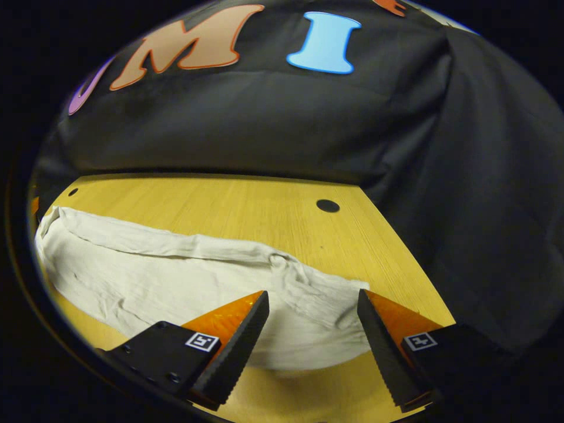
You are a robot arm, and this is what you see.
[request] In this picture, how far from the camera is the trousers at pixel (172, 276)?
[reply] 19cm
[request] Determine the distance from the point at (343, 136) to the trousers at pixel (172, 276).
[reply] 48cm
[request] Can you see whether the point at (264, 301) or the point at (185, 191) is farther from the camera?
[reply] the point at (185, 191)
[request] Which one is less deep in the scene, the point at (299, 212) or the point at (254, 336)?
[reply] the point at (254, 336)
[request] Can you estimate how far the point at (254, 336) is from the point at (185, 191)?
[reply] 39cm
